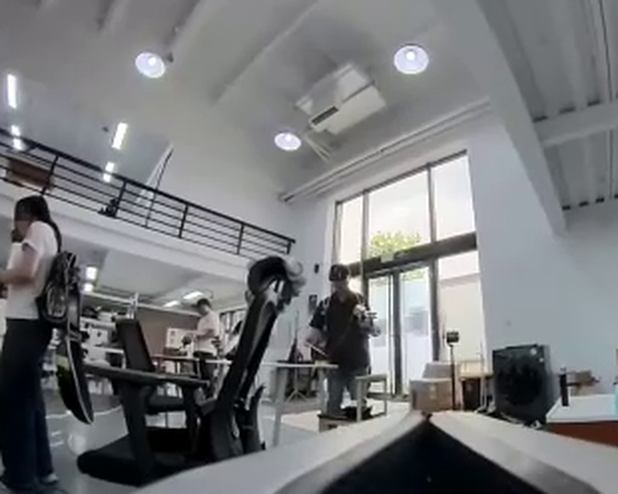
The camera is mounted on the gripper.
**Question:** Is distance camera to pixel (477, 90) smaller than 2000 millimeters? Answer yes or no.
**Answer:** No

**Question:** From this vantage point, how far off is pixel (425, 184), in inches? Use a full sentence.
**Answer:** The depth of pixel (425, 184) is 227 inches.

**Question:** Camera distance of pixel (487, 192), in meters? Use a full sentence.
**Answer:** The range from the camera to pixel (487, 192) is 4.22 meters.

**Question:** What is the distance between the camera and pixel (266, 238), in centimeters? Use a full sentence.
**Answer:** Pixel (266, 238) lies at roughly 744 centimeters from the camera.

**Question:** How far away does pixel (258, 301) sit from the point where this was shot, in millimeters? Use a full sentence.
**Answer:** In this image, the depth of pixel (258, 301) is roughly 963 millimeters.

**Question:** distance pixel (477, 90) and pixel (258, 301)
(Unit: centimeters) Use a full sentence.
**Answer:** Between pixel (477, 90) and pixel (258, 301), the distance is 538 centimeters.

